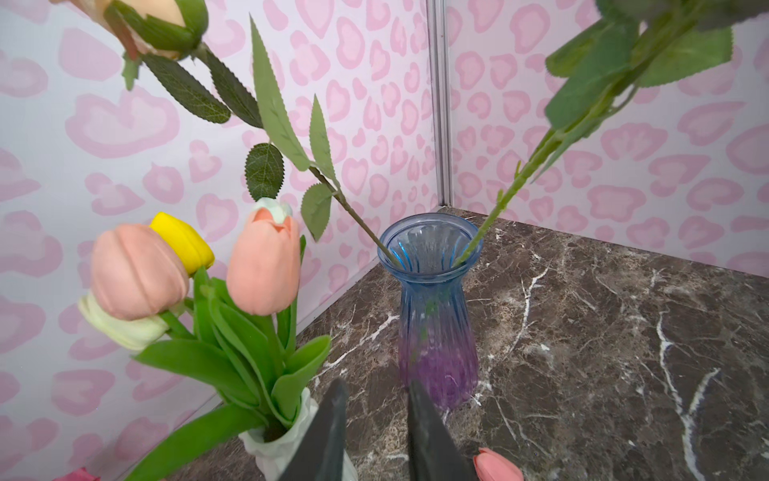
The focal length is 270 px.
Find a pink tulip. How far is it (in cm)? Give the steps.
Pixel: (140, 281)
Endpoints: (115, 229), (154, 314)
Size in pixels = sqrt((154 - 115)**2 + (314 - 229)**2) = 94 px
True size ~ 4.1 cm
Depth = focal length * true size / size in pixels = 270 * 4.1 / 94 = 11.8 cm
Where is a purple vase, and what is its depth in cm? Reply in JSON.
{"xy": [425, 239], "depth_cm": 29.6}
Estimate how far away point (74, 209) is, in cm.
29.4
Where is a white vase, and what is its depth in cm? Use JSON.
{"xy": [273, 455], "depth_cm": 18.5}
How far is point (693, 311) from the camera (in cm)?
38.8
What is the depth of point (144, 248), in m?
0.13
